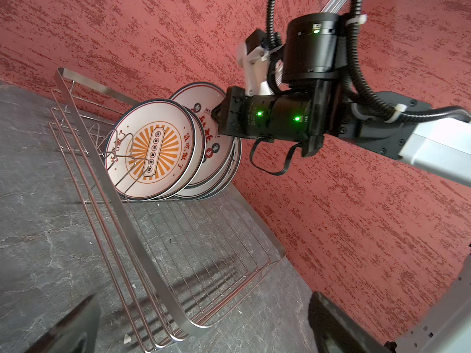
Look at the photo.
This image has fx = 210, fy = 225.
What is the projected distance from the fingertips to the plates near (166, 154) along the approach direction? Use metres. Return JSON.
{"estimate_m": 0.288}
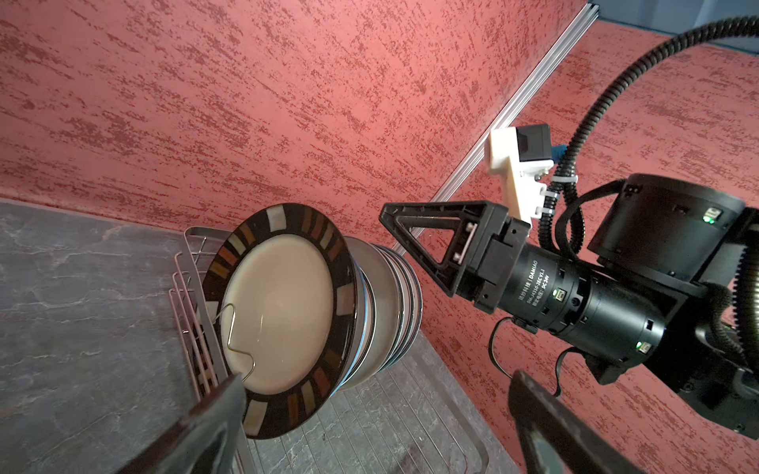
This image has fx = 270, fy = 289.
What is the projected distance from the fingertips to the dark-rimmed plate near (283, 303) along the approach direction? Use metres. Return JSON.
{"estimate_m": 0.172}
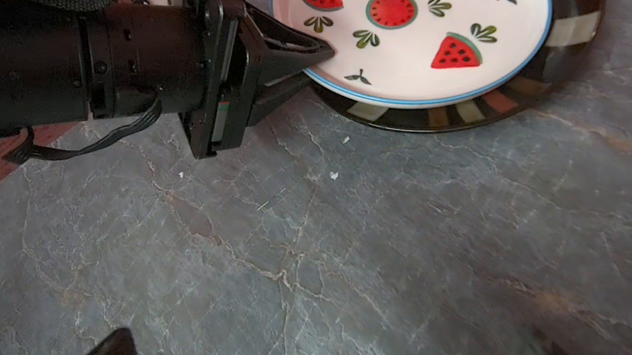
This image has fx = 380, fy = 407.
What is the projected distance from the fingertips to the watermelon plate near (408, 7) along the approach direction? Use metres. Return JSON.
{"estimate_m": 0.248}
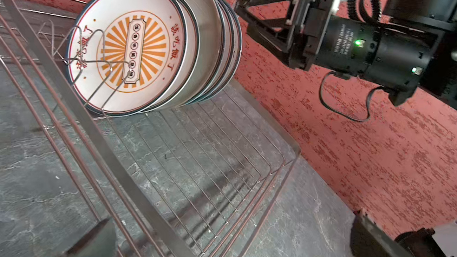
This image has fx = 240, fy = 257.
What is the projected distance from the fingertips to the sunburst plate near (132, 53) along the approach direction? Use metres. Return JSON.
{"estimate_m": 0.258}
